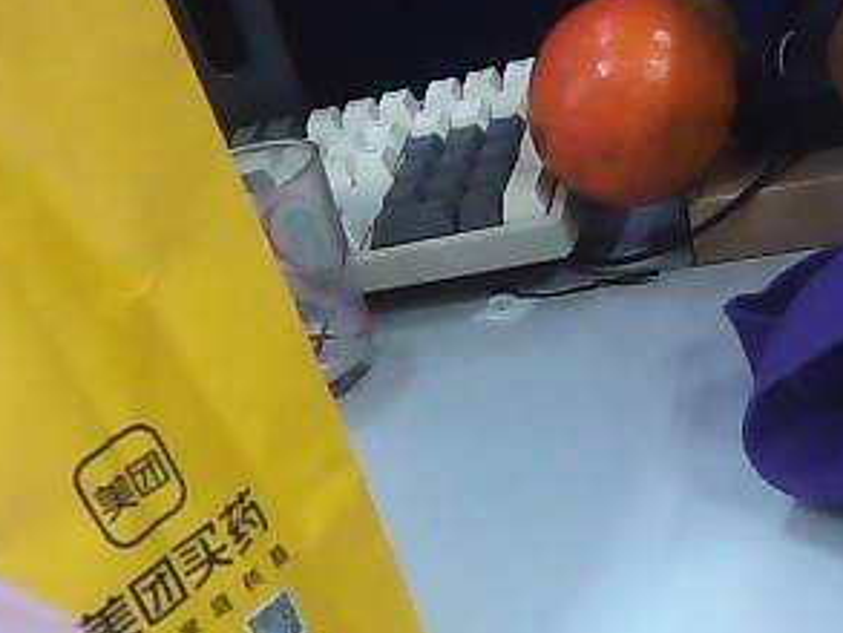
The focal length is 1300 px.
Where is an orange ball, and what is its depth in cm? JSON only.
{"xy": [631, 96], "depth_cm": 46.7}
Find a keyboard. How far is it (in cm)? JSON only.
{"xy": [447, 197], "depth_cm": 54.4}
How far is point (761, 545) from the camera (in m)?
0.359
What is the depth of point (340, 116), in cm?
64.1
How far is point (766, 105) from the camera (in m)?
0.492
